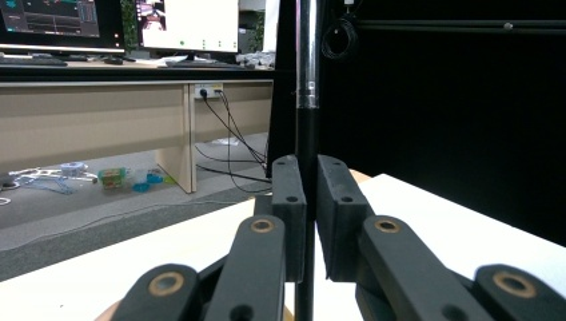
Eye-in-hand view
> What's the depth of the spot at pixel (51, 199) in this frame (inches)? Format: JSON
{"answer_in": 65.5}
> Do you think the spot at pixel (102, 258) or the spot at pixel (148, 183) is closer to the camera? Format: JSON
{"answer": "spot at pixel (102, 258)"}
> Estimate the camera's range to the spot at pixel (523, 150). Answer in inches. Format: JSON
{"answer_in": 36.6}
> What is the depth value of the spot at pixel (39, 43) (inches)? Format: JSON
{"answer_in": 58.3}
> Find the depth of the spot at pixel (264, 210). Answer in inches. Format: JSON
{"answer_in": 3.4}
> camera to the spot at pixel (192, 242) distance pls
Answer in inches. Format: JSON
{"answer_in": 16.8}
